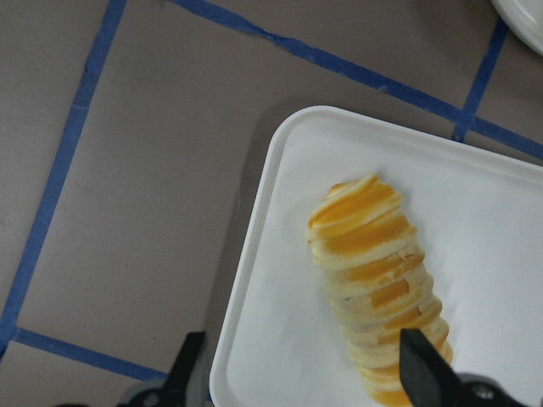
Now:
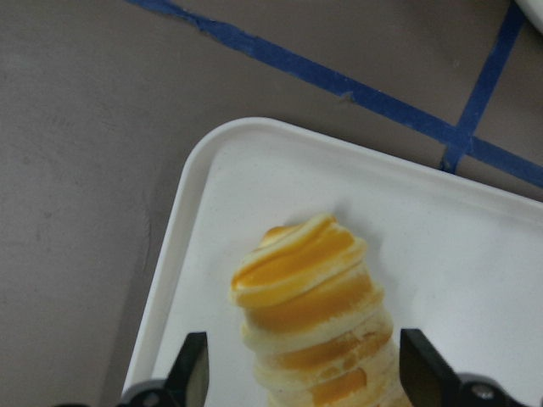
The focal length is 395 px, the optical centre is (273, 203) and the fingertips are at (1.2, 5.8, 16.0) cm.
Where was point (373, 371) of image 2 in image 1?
[413, 282]
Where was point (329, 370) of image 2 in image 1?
[384, 279]
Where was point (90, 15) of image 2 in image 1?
[199, 37]
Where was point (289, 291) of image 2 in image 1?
[354, 224]
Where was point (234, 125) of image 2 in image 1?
[304, 112]
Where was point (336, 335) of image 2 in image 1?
[387, 254]
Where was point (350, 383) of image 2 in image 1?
[398, 290]
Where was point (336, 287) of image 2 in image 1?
[385, 222]
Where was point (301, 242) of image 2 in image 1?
[359, 191]
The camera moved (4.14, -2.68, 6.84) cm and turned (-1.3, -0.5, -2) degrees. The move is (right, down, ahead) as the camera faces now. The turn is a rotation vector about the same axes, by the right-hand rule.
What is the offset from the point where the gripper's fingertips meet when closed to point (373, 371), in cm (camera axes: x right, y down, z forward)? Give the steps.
In image 1: (413, 282)
Lens distortion: small
Corrected for the turn = (413, 282) rotated by (1.3, 0.5, 2) degrees = (414, 278)
Shift in y = 278 - 371 = -93 px
Pixels from centre = 278 - 203 = 75 px
Depth = (focal length * move down - pixels from centre * move ahead) / shift = (395 * (-2.68) - 75 * 6.84) / (-93) = (-1058.6 - 513) / (-93) = -1571.6 / (-93) = 16.9 cm
Right of the camera = (x - centre x) * depth / focal length = (373 - 273) * 16.9 / 395 = 4.3 cm
Down from the camera = (y - centre y) * depth / focal length = (371 - 203) * 16.9 / 395 = 7.2 cm
Offset = (right, down, depth) - fingertips = (4.3, 7.2, 16.9) - (1.2, 5.8, 16.0) = (3.1, 1.4, 0.9) cm
Between the fingers? maybe
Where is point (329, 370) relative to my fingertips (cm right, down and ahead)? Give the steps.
In image 1: (384, 279)
Lens distortion: small
Corrected for the turn = (384, 279) rotated by (1.3, 0.5, 2) degrees = (385, 274)
Shift in y = 274 - 370 = -96 px
Pixels from centre = 274 - 203 = 71 px
Depth = (focal length * move down - pixels from centre * move ahead) / shift = (395 * (-2.68) - 71 * 6.84) / (-96) = (-1058.6 - 485.64) / (-96) = -1544.24 / (-96) = 16.1 cm
Right of the camera = (x - centre x) * depth / focal length = (329 - 273) * 16.1 / 395 = 2.3 cm
Down from the camera = (y - centre y) * depth / focal length = (370 - 203) * 16.1 / 395 = 6.8 cm
Offset = (right, down, depth) - fingertips = (2.3, 6.8, 16.1) - (1.2, 5.8, 16.0) = (1.1, 1.0, 0.1) cm
Between the fingers? maybe
